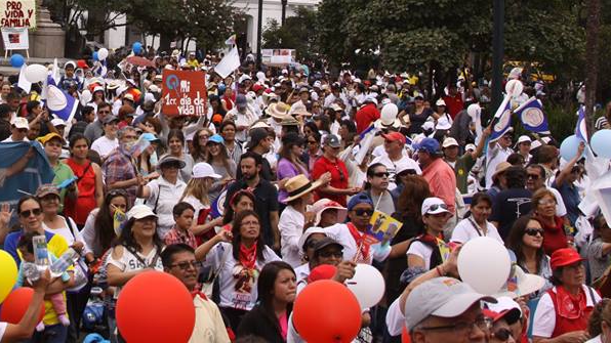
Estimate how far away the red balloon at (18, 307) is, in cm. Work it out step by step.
Opposite edges: (27, 286), (7, 322)
Physical span: about 19.0 cm
Apparent span = sqrt((27 - 7)^2 + (322 - 286)^2) = 41 px
Focal length: about 1270 px
Distance from the camera = focal length * physical span / apparent span = 1270 * 19.0 / 41 = 588.5 cm
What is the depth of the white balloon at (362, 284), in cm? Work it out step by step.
Opposite edges: (355, 266), (379, 303)
Physical span: about 21.7 cm
Apparent span = sqrt((379 - 355)^2 + (303 - 266)^2) = 44 px
Distance from the camera = focal length * physical span / apparent span = 1270 * 21.7 / 44 = 626.3 cm
